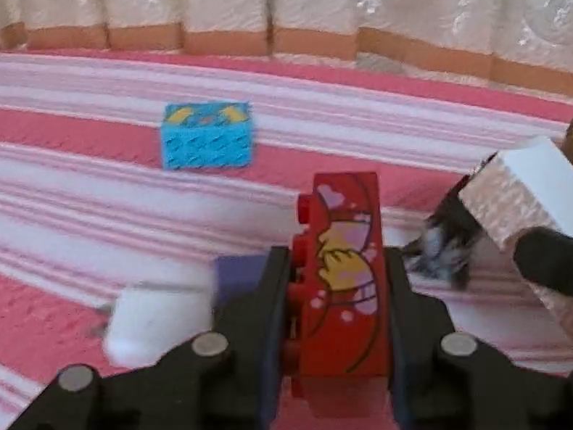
Question: Hey, how wide's the blue brick at (x=199, y=133)? I need it in m.
Answer: around 0.064 meters

Question: How far off is the red studded plastic toy brick at (x=340, y=276) from whoever took this picture? I need it in m.
Answer: around 0.100 meters

Question: What's the depth of the blue brick at (x=199, y=133) in this frame? I need it in m.
Answer: around 0.291 meters

